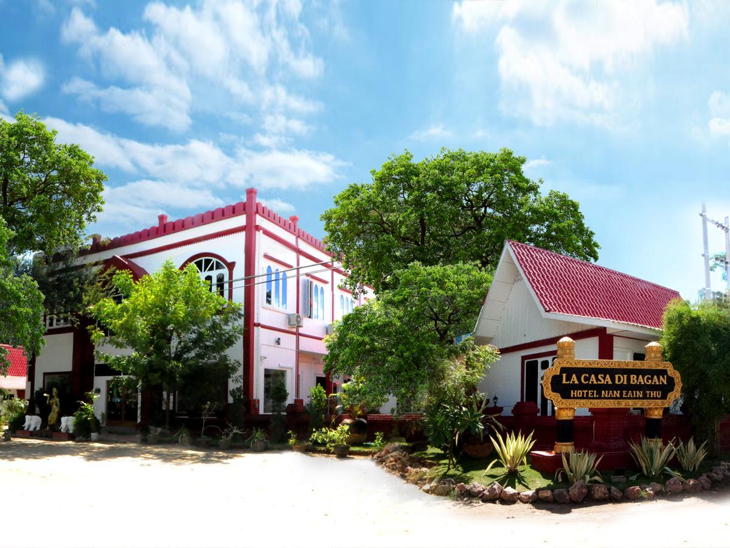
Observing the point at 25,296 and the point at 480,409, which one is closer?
the point at 480,409

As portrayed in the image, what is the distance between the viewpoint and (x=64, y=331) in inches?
1080

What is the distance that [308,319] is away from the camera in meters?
27.2

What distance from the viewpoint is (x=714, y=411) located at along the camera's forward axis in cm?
1278

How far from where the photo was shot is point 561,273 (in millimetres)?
15867

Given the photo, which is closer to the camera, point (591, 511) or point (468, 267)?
point (591, 511)

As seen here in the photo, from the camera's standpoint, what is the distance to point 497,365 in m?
17.8

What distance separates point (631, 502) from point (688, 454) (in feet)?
8.37

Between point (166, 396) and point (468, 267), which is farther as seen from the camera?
point (166, 396)

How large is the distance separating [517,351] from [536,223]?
759 centimetres

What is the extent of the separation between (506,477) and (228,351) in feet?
47.0

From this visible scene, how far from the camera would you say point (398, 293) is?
1638 centimetres

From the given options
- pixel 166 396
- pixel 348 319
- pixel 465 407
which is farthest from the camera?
pixel 166 396

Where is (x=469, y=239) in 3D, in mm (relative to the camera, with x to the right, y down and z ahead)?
(3821, -1251, 23531)

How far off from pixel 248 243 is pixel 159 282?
4.00m

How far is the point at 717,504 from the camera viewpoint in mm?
10016

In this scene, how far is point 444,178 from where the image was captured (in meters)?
22.9

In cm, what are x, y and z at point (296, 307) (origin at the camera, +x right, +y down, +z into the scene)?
(-277, 134, 2616)

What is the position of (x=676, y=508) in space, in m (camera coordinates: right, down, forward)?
(4.71, 3.54, 9.77)

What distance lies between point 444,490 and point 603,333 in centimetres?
508

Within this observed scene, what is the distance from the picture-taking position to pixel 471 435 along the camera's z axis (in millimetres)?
13297

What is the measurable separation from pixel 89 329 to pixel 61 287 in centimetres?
238

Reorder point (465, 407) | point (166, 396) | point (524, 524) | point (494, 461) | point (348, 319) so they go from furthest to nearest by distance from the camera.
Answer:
point (166, 396)
point (348, 319)
point (465, 407)
point (494, 461)
point (524, 524)
